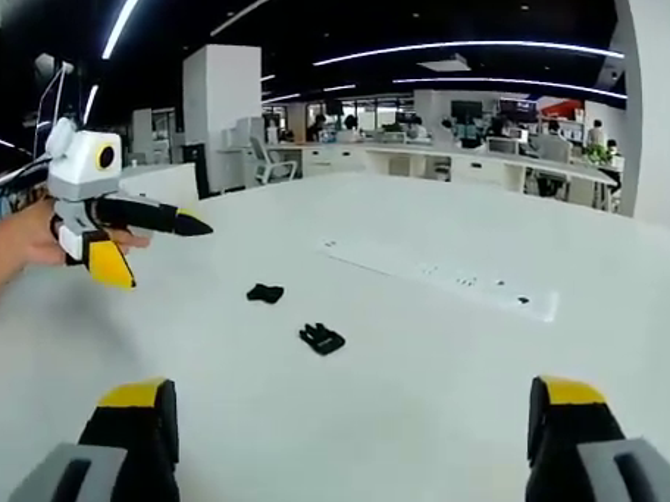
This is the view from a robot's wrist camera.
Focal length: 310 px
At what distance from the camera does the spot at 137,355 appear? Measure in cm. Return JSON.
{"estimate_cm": 18.4}
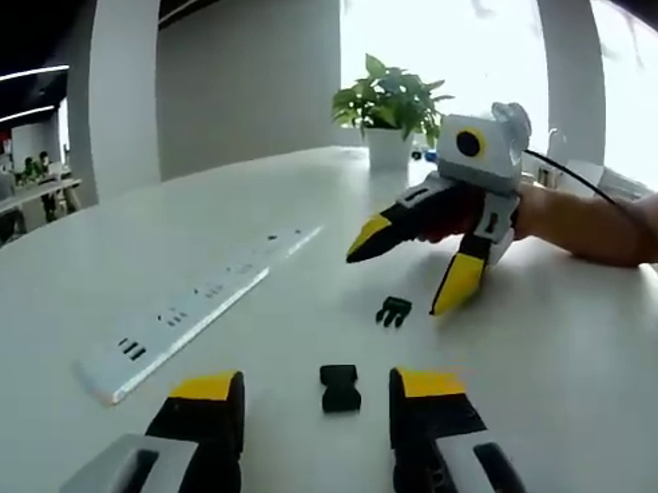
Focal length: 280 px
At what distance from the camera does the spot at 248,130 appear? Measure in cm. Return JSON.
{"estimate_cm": 249.6}
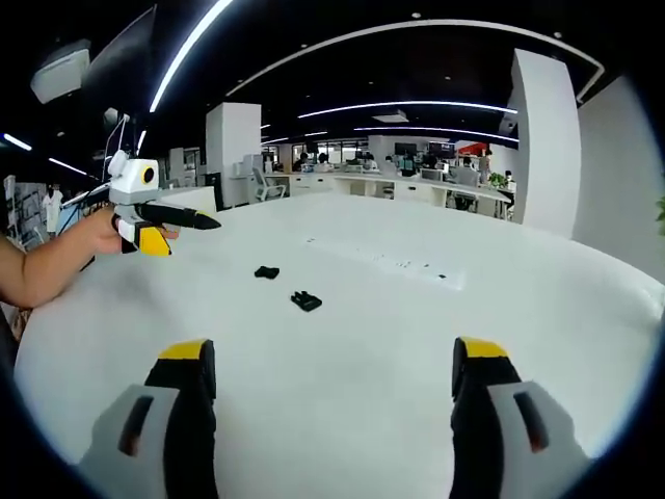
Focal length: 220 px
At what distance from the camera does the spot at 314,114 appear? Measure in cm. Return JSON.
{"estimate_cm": 454.6}
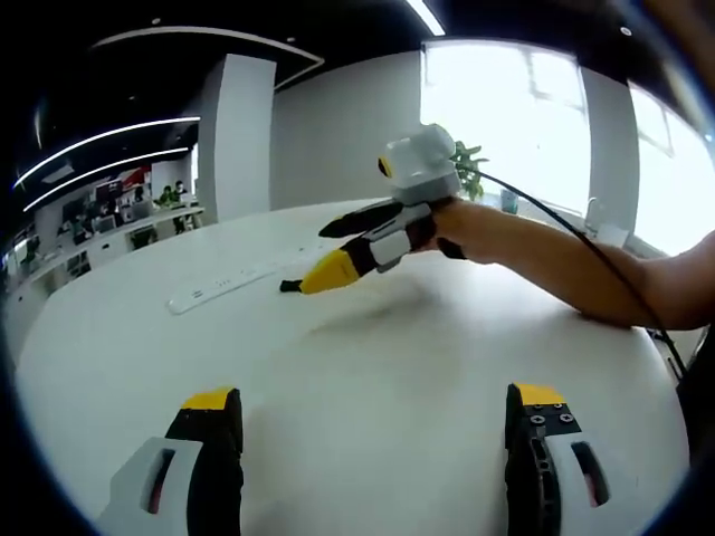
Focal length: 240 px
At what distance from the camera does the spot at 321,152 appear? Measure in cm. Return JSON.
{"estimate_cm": 258.7}
